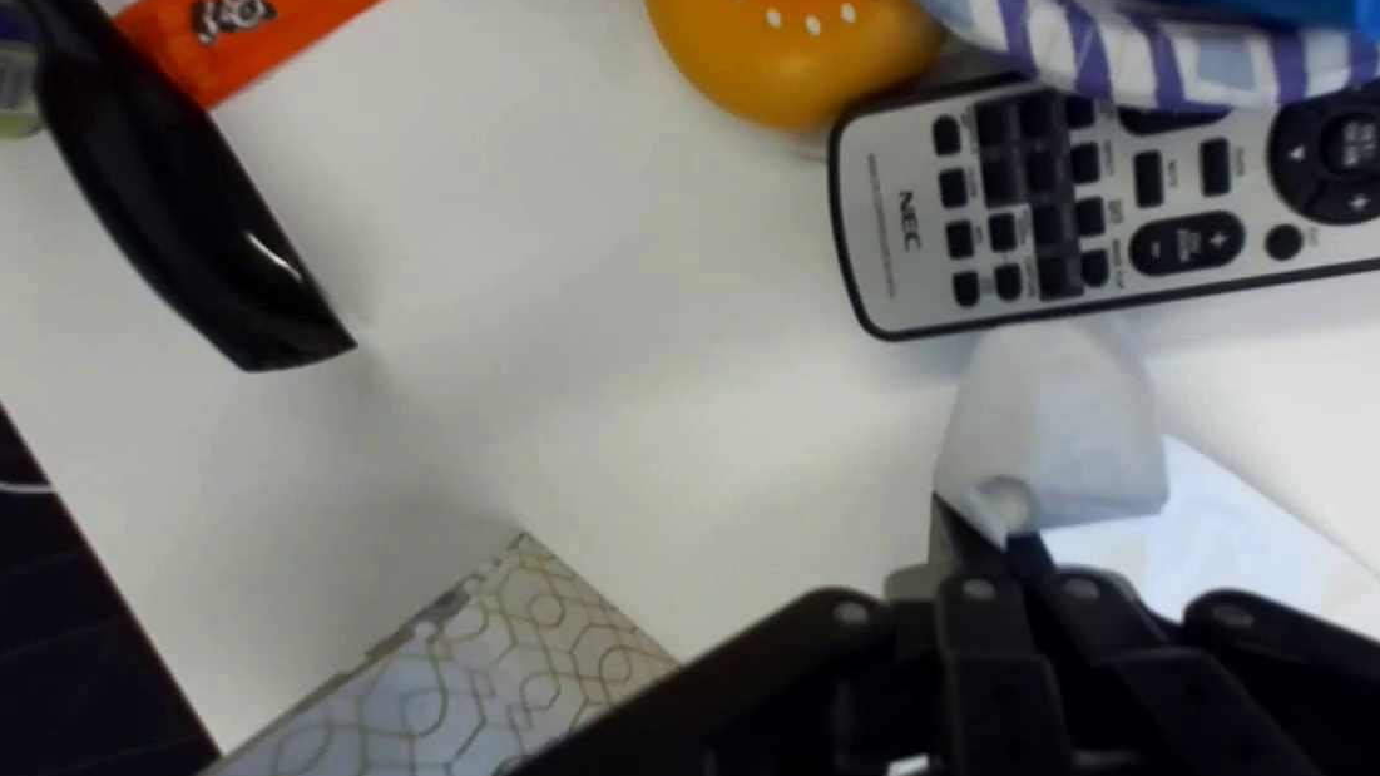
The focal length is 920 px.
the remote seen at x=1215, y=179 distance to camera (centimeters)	18.6
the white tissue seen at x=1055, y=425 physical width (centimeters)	3.8
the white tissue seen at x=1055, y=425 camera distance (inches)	6.1
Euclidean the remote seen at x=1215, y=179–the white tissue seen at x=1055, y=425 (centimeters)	7.2
